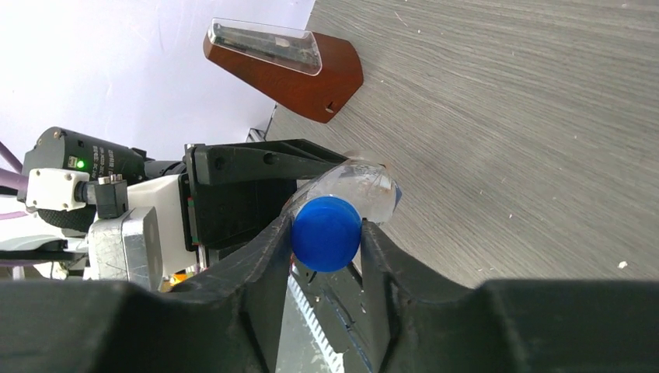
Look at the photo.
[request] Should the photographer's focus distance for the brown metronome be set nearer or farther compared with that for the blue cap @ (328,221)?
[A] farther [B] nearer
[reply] A
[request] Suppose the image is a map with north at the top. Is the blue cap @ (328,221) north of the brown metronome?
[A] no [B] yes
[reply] A
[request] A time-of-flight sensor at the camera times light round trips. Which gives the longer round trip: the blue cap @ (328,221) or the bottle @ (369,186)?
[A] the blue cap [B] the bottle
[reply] B
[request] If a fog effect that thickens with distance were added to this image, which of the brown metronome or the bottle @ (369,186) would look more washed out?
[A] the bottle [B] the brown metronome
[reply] B
